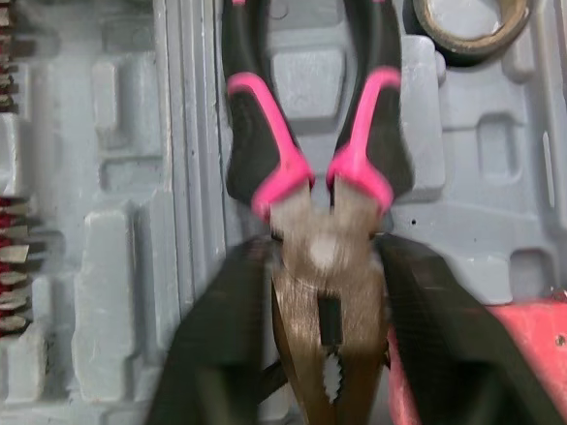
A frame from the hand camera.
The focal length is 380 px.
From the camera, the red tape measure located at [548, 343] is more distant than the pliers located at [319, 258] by 21 millimetres.
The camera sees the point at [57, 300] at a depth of 131 millimetres.
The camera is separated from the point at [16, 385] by 126 millimetres.
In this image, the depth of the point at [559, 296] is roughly 117 millimetres.
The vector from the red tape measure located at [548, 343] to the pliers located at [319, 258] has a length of 79 millimetres.
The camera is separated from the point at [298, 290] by 87 millimetres.
